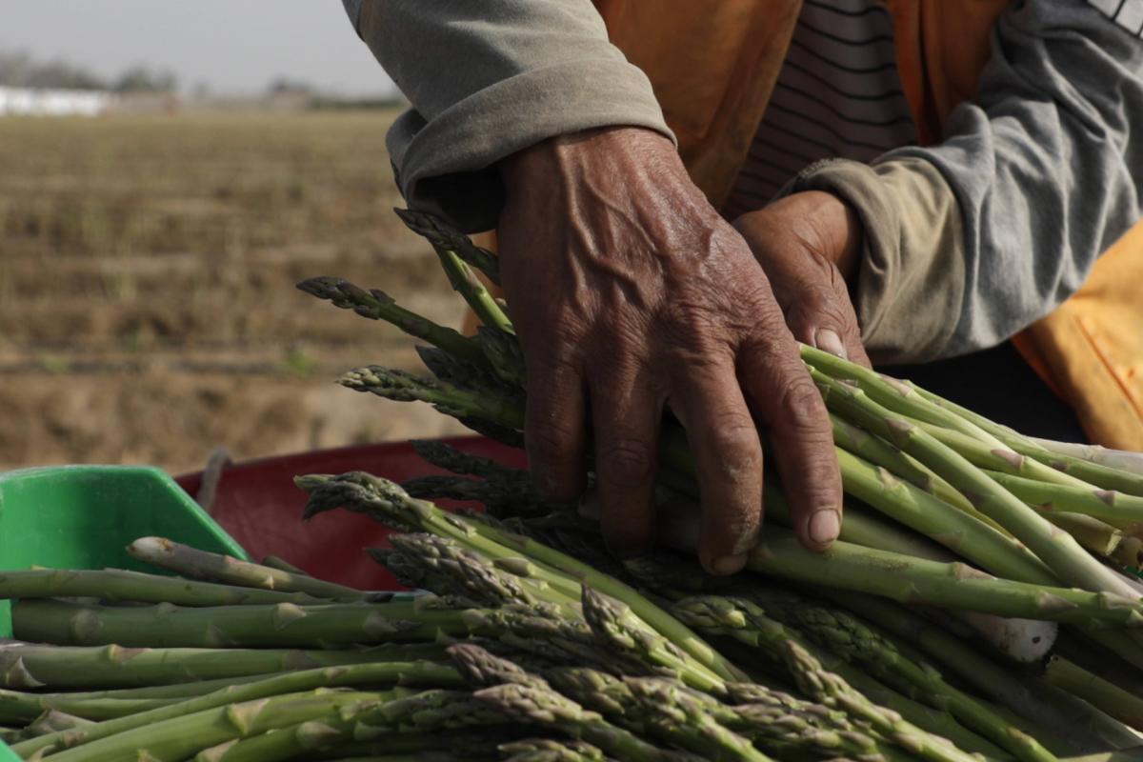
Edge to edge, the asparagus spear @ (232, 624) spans 1.5 cm.
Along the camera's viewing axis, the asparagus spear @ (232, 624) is 71.4 cm out.
